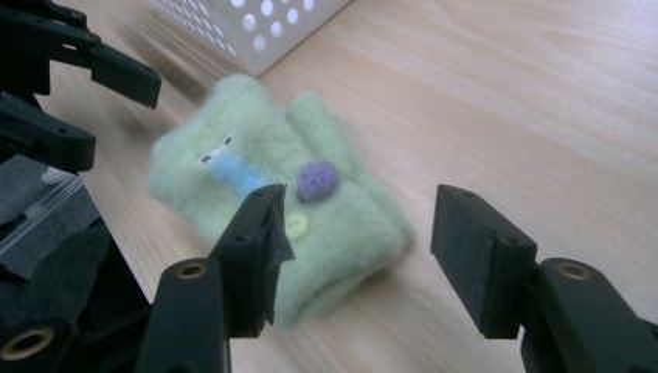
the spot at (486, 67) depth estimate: 18.8 centimeters
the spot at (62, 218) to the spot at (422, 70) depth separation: 96.5 centimeters
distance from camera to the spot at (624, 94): 15.8 centimeters
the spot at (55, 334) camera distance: 5.3 centimeters
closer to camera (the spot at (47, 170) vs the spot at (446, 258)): The spot at (446, 258)
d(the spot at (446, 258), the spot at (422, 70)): 14.2 centimeters
